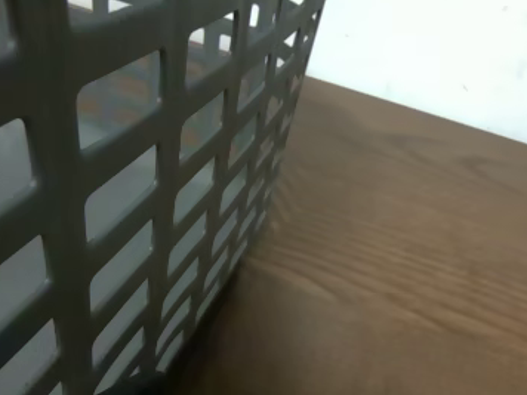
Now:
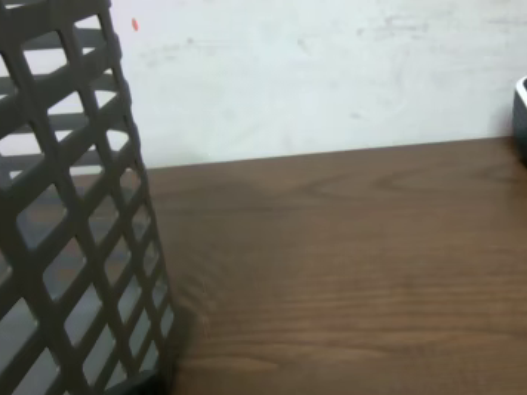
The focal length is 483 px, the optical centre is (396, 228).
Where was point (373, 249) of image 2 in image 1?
[447, 223]
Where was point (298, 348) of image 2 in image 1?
[358, 289]
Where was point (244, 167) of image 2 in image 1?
[340, 95]
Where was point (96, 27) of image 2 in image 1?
out of view
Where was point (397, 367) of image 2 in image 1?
[447, 345]
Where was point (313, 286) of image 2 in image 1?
[383, 236]
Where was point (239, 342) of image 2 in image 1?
[304, 261]
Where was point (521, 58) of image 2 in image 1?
out of view
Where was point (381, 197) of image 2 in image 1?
[464, 176]
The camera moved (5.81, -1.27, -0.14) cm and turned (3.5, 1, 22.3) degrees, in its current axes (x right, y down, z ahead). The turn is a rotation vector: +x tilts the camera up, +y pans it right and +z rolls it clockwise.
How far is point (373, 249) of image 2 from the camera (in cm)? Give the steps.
In image 1: (447, 223)
Lens distortion: small
With the camera's turn undone = (447, 223) rotated by (-3.5, -1, -22.3) degrees = (439, 234)
Parallax in x = 439 - 373 = 66 px
Pixels from centre = 439 - 396 = 43 px
Depth = (focal length * move right - pixels from centre * move ahead) / parallax = (483 * 5.81 - 43 * (-0.14)) / 66 = (2806.23 - (-6.02)) / 66 = 2812.25 / 66 = 42.6 cm
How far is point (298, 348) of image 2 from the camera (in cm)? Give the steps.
In image 1: (358, 289)
Lens distortion: small
With the camera's turn undone = (358, 289) rotated by (-3.5, -1, -22.3) degrees = (381, 330)
Parallax in x = 381 - 298 = 83 px
Pixels from centre = 381 - 396 = -15 px
Depth = (focal length * move right - pixels from centre * move ahead) / parallax = (483 * 5.81 - (-15) * (-0.14)) / 83 = (2806.23 - 2.1) / 83 = 2804.13 / 83 = 33.8 cm
